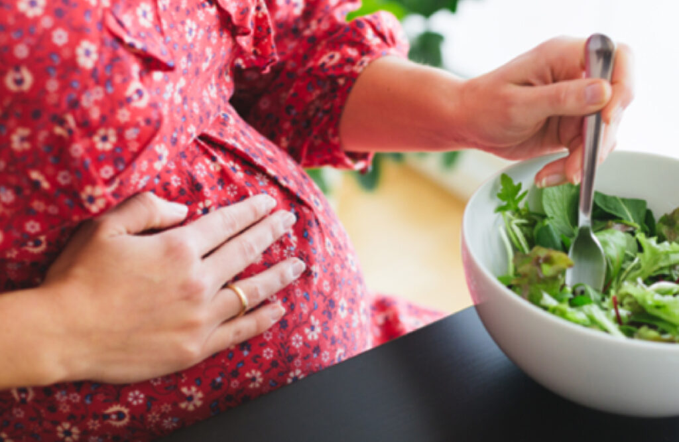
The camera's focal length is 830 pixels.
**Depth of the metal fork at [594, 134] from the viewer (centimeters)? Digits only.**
56.6

